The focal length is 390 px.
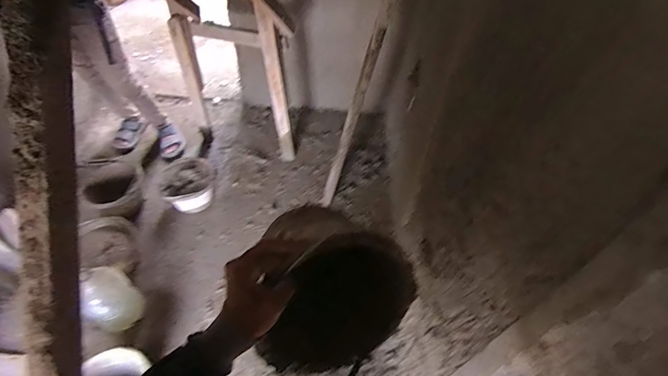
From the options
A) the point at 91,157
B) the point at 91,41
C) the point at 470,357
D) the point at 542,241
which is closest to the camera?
the point at 542,241

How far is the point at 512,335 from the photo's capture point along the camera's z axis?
2.029ft

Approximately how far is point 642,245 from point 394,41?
1.503 meters

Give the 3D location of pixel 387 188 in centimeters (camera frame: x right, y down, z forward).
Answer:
(25.8, 0.1, 186.9)

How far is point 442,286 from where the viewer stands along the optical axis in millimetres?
958

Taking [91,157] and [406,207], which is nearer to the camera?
[406,207]

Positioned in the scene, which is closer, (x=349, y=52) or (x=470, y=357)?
(x=470, y=357)

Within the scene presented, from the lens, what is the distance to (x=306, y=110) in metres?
2.076

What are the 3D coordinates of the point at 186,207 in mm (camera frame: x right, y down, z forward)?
(-629, 84, 1651)

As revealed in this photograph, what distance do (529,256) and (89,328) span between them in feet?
4.725

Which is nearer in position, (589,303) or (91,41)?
(589,303)

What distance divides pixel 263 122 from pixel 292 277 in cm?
172.0

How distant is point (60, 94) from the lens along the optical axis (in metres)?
0.471

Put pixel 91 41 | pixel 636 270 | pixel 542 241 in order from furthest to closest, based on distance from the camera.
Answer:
pixel 91 41 > pixel 542 241 > pixel 636 270

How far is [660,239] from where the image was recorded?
0.358 metres

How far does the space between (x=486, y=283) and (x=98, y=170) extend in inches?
64.21

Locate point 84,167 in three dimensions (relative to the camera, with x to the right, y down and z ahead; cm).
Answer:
(-108.7, -8.8, 168.5)

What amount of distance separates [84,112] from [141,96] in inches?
23.63

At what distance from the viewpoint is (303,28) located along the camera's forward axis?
1943mm

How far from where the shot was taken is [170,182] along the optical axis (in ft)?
5.412

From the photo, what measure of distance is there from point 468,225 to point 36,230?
73.9 centimetres

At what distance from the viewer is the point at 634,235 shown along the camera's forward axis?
38.6 cm

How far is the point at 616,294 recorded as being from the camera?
410 millimetres
